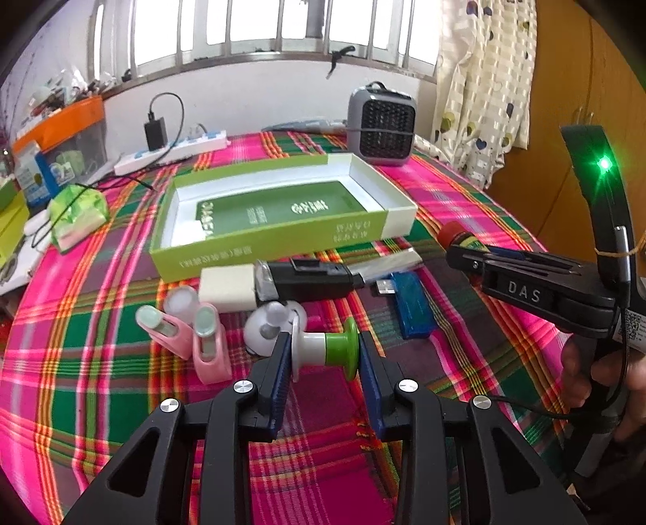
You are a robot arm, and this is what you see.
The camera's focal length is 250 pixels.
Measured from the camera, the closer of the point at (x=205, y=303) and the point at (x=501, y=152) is the point at (x=205, y=303).
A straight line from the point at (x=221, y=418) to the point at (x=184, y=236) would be 21 centimeters long.
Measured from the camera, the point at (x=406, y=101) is 30 centimeters away.
